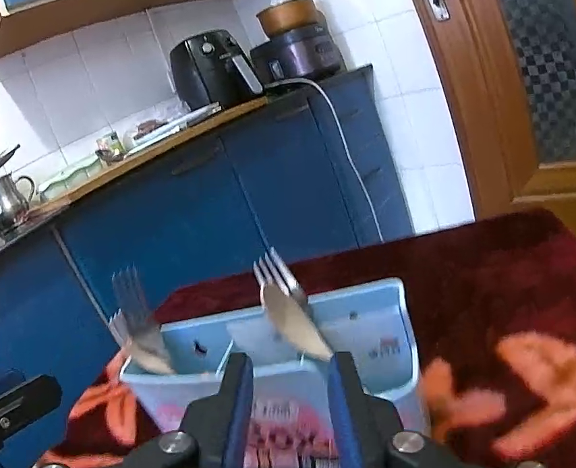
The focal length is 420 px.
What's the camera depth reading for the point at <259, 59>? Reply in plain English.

About 143.4 cm from the camera.

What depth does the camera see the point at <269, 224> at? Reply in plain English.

It's roughly 112.2 cm from the lens.

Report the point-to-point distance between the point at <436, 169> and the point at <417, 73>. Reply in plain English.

38.5 cm or so.

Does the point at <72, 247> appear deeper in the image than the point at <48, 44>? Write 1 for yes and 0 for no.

0

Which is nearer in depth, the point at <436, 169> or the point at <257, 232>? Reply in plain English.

Looks like the point at <257, 232>.

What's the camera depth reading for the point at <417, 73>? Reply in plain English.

Its depth is about 138.1 cm.

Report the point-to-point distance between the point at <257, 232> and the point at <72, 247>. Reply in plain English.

I'd say 49.3 cm.

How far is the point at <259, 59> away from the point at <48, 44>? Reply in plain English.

Straight line: 76.1 cm.

